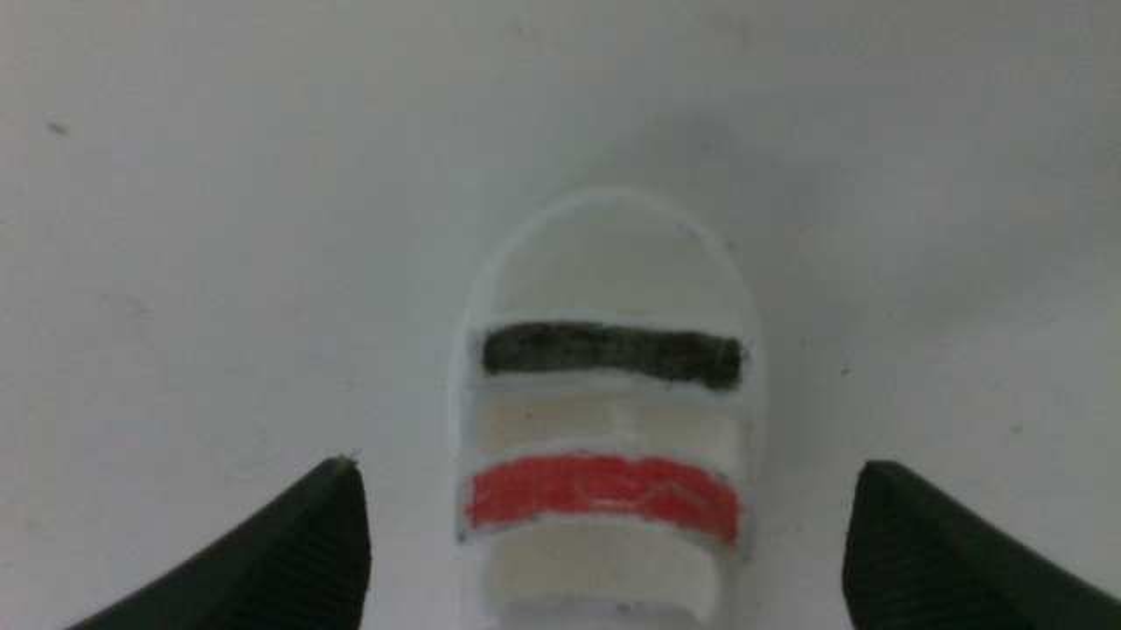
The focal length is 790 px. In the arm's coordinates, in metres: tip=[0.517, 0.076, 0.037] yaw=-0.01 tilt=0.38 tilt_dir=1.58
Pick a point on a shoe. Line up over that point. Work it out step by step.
Shoe: pixel (605, 420)
Going straight down, the gripper lands at: (597, 529)
Gap right in the image ≈ 0.001 m
Gap up in the image ≈ 0.016 m
Image right, in the arm's axes = (cos(yaw), sin(yaw)) = (cos(-0.01), sin(-0.01)) = (1.000, -0.010)
Image up, in the arm's axes = (-sin(yaw), cos(yaw)) = (0.010, 1.000)
Move = gap right × image right + gap up × image up = 0.001 × (1.000, -0.010) + 0.016 × (0.010, 1.000) = (0.001, 0.016) m
New position = tip + move = (0.517, 0.076) + (0.001, 0.016) = (0.518, 0.092) m
Distance to move = √(0.001² + 0.016²) = 0.016 m
Already lined up (within 0.02 m)? 0.016 < 0.02, so yes
